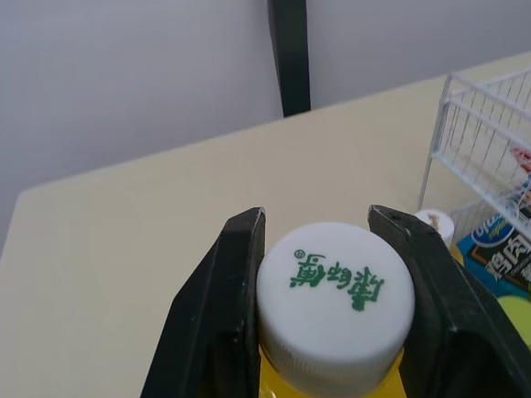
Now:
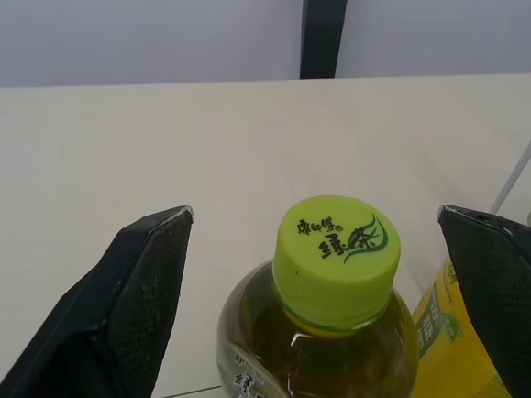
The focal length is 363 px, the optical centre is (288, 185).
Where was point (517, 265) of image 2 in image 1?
on the gripper
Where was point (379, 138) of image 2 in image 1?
[353, 165]
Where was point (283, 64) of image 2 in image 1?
[267, 105]
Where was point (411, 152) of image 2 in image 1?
[377, 171]
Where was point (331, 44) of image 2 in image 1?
[303, 82]
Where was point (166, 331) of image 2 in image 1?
on the gripper
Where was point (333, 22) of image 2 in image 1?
[300, 65]
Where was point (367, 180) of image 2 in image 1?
[349, 201]
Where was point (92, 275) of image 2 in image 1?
on the gripper
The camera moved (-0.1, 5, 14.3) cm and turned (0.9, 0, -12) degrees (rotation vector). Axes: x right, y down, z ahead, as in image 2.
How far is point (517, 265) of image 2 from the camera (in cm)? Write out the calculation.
Match in image 1: it moves with the camera, so can't triangulate
Depth ~ 7.0 cm
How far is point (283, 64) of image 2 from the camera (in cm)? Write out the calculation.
Match in image 1: (267, 105)
Lens distortion: small
With the camera's turn undone = (267, 105) rotated by (-0.9, 0, 12) degrees = (284, 108)
Parallax in y = 108 - 64 = 44 px
Pixels from centre = 108 - 185 = -77 px
Depth = (focal length * move down - pixels from centre * move ahead) / parallax = (363 * 5 - (-77) * 14.3) / 44 = (1815 - (-1101.1)) / 44 = 2916.1 / 44 = 66.3 cm
